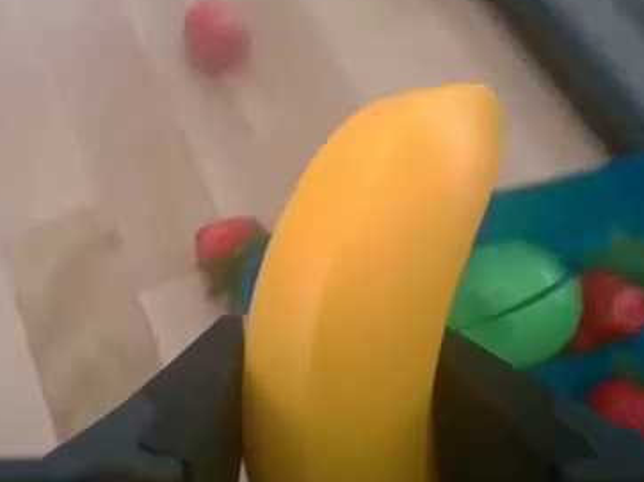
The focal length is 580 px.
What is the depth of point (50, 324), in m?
0.241
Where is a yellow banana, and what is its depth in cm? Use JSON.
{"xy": [369, 329], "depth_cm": 7.9}
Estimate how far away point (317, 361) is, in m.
0.078
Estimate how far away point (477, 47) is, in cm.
32.8
